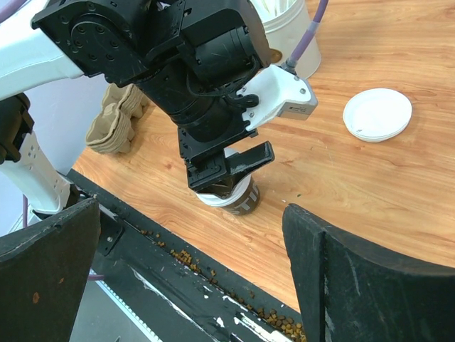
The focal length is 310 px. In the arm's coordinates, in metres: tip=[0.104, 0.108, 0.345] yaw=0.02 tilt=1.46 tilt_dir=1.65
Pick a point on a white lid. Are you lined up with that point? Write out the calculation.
White lid: pixel (377, 110)
Spot straight below the gripper: (322, 304)
Error right in the picture ~ 0.140 m
Error up in the picture ~ 0.261 m
Picture right, in the arm's axes = (cos(yaw), sin(yaw)) = (cos(0.02), sin(0.02)) = (1.000, 0.020)
Picture up, in the arm's axes = (-sin(yaw), cos(yaw)) = (-0.020, 1.000)
Move = error right * picture right + error up * picture up = 0.140 * (1.000, 0.020) + 0.261 * (-0.020, 1.000) = (0.135, 0.264) m
New position = tip + move = (0.104, 0.108) + (0.135, 0.264) = (0.239, 0.372) m
Length of the move = sqrt(0.135**2 + 0.264**2) = 0.297 m
Lined up (within 0.02 m)? 0.297 >= 0.02, so no
